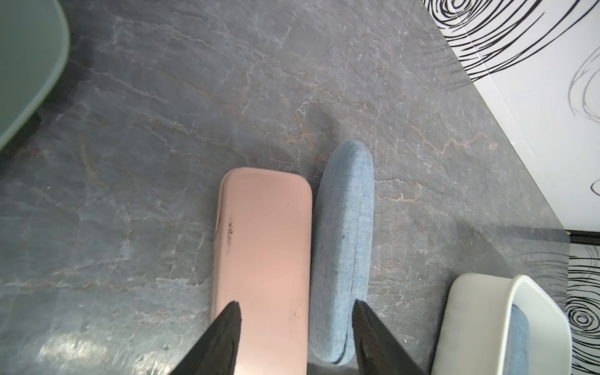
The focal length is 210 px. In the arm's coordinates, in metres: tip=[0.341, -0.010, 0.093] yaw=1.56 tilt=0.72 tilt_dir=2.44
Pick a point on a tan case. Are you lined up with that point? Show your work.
Tan case: pixel (261, 267)
Where the gripper would land if lowered vertically: (257, 273)
Offset right in the image ≈ 0.002 m
Offset up in the image ≈ 0.003 m
Image right, in the arm's axes = (cos(yaw), sin(yaw)) = (cos(1.56), sin(1.56)) = (0.011, 1.000)
Image up, in the arm's axes = (-sin(yaw), cos(yaw)) = (-1.000, 0.011)
Move = offset right × image right + offset up × image up = 0.002 × (0.011, 1.000) + 0.003 × (-1.000, 0.011) = (-0.003, 0.002) m
New position = tip + move = (0.341, -0.010) + (-0.003, 0.002) = (0.338, -0.008) m
Distance to move = √((-0.003)² + 0.002²) = 0.004 m
Lined up (within 0.02 m)? 0.004 < 0.02, so yes
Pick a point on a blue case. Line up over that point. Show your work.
Blue case: pixel (342, 215)
Where the gripper would land if lowered vertically: (257, 273)
Offset right in the image ≈ 0.054 m
Offset up in the image ≈ 0.036 m
Image right, in the arm's axes = (cos(yaw), sin(yaw)) = (cos(1.56), sin(1.56)) = (0.011, 1.000)
Image up, in the arm's axes = (-sin(yaw), cos(yaw)) = (-1.000, 0.011)
Move = offset right × image right + offset up × image up = 0.054 × (0.011, 1.000) + 0.036 × (-1.000, 0.011) = (-0.035, 0.054) m
New position = tip + move = (0.341, -0.010) + (-0.035, 0.054) = (0.306, 0.044) m
Distance to move = √((-0.035)² + 0.054²) = 0.064 m
Lined up to begin with (within 0.02 m)? 0.064 ≥ 0.02, so no
